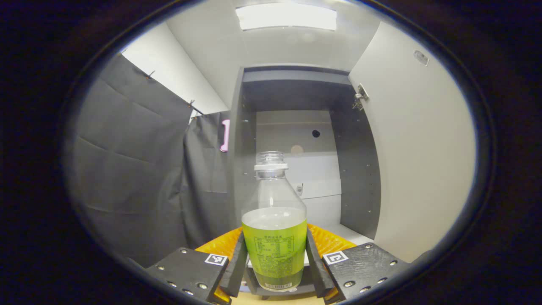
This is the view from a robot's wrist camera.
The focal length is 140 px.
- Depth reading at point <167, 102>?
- 0.819 metres.
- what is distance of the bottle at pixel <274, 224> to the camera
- 0.095 metres.
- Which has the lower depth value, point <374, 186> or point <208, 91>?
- Point <374, 186>.
